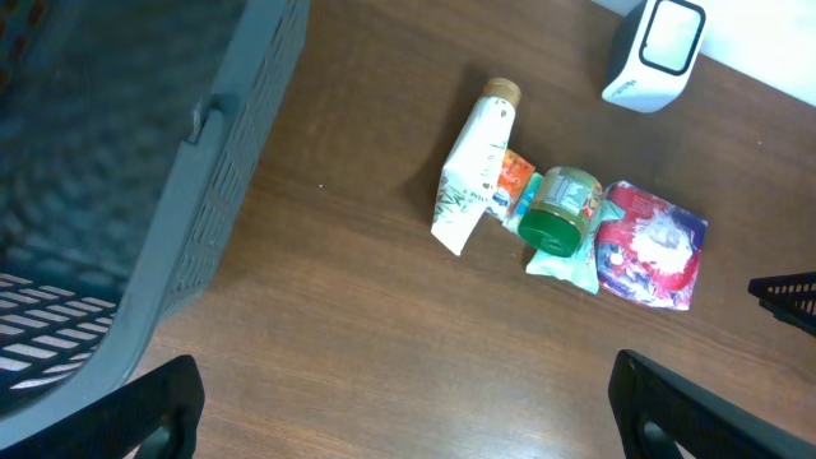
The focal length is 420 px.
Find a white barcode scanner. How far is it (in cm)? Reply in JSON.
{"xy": [661, 29], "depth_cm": 50.6}
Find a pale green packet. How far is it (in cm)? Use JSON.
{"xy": [574, 268], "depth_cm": 48.0}
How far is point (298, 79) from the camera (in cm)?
48.2
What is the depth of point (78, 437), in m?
0.06
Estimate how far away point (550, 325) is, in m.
0.51
